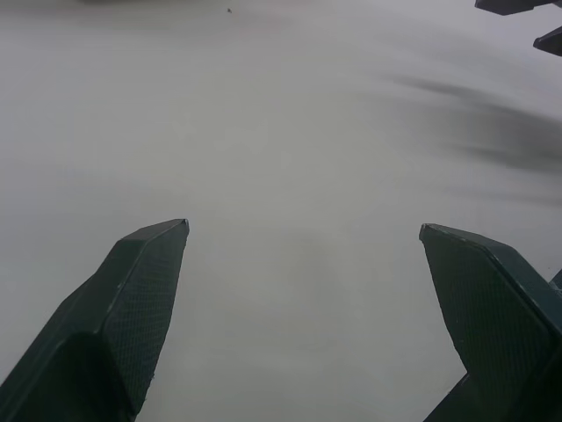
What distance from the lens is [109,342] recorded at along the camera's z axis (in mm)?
59

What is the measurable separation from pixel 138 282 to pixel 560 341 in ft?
0.24

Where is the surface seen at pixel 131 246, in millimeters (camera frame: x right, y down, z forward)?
(-31, 7, 71)

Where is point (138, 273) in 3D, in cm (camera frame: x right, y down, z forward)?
(-2.8, 1.2, 6.7)

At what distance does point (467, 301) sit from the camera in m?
0.07

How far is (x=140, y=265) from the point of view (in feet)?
0.22

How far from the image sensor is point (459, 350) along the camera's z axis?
0.07 meters

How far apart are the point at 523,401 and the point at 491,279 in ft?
0.07

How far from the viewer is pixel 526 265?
68 mm

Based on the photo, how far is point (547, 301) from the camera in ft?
0.19

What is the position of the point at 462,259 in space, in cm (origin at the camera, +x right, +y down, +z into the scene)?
(4.1, 1.1, 7.9)

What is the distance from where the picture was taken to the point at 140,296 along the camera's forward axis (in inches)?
2.65

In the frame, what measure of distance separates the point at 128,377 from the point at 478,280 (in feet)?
0.23

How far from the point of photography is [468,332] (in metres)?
0.07

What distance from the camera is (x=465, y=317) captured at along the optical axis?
0.07 m
